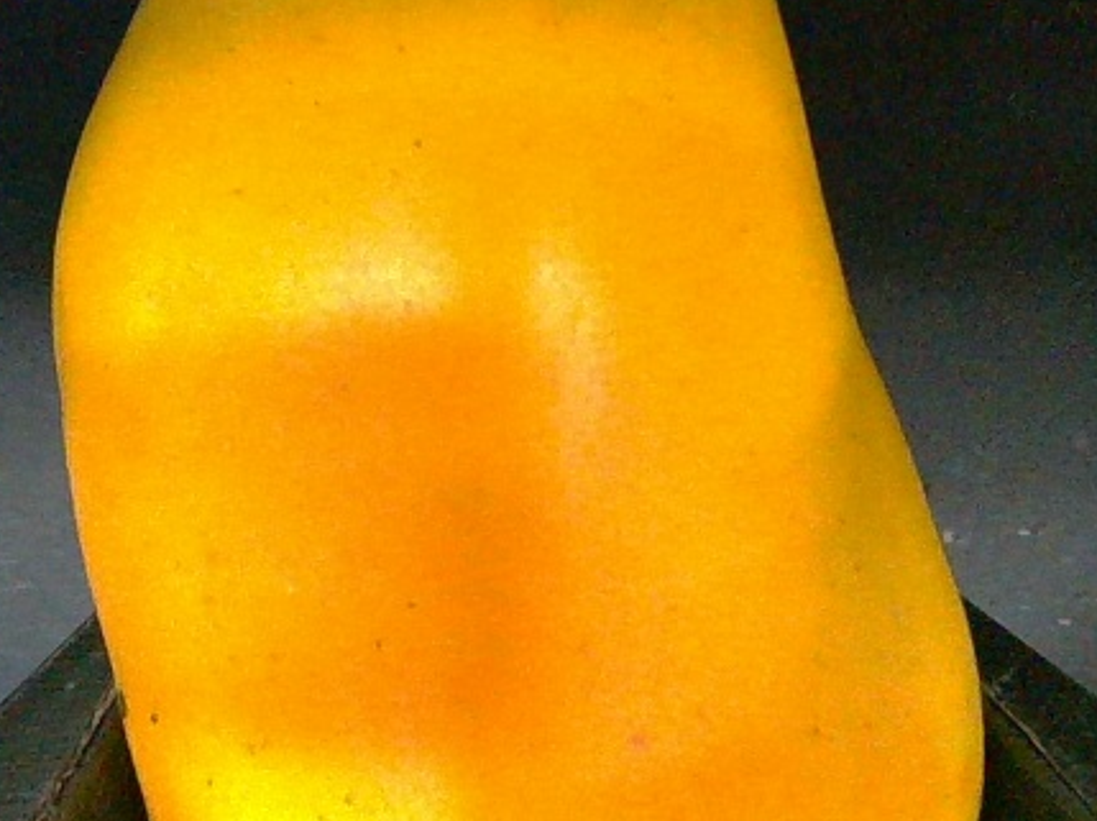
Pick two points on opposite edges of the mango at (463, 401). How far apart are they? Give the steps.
Real span: about 5.4 cm
Endpoints: (76, 497), (851, 306)
Span in the image = sqrt((851 - 76)^2 + (497 - 306)^2) = 798 px
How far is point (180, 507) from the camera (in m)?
0.064
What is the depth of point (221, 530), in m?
0.063
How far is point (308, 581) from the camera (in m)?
0.062
